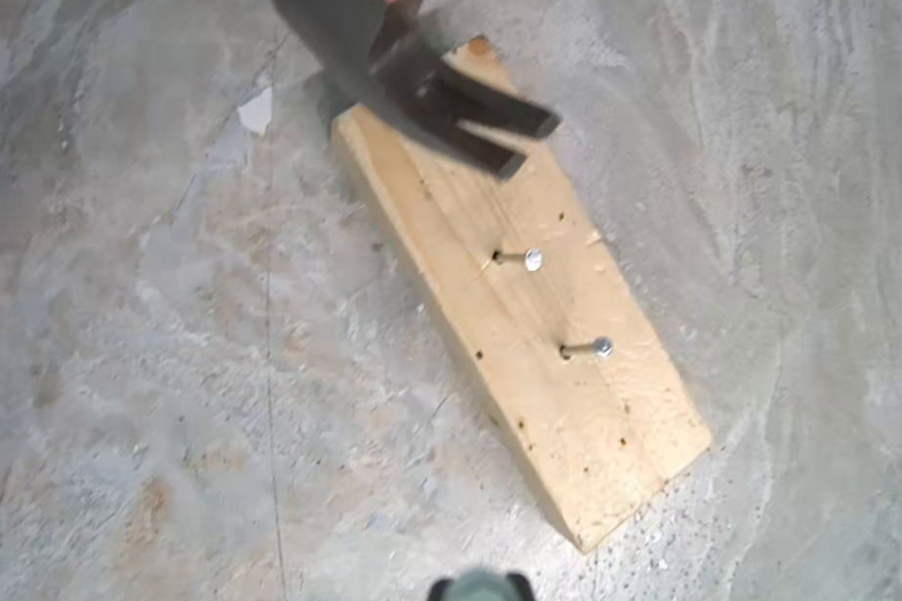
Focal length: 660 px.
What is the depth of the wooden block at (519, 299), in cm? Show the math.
Real span ≈ 8.0 cm
Edges: (450, 340), (608, 249)
Span in pixels = √((608 − 450)² + (340 − 249)²) = 182 px
Distance = focal length × real span / span in pixels = 660 × 8.0 / 182 = 29.0 cm
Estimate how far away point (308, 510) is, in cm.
28.7
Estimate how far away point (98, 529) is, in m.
0.267
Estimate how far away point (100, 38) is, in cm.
28.8
